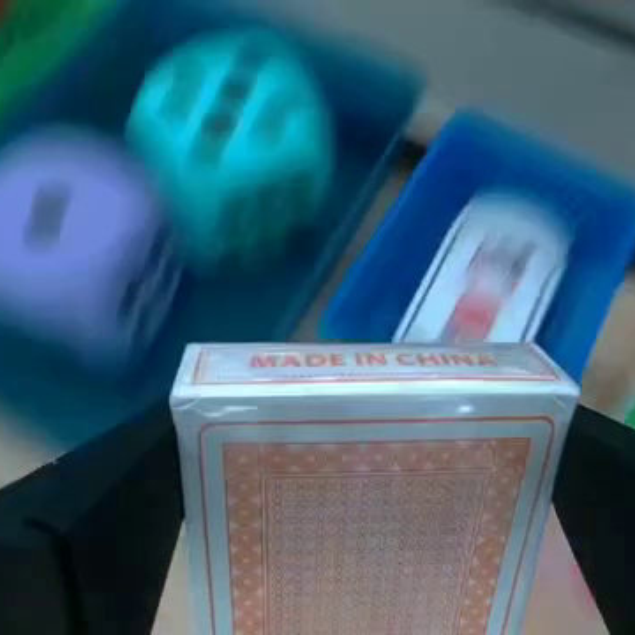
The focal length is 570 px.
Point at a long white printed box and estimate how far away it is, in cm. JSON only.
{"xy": [371, 452], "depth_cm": 9.4}
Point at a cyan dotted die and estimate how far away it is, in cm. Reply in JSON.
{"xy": [230, 134], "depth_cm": 25.8}
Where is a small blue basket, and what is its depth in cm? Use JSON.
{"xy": [480, 157], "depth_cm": 32.4}
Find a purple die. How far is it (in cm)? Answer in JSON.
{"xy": [60, 263], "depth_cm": 23.2}
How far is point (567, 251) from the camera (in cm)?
31.9
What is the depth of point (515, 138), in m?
0.307
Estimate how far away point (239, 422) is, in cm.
9.0
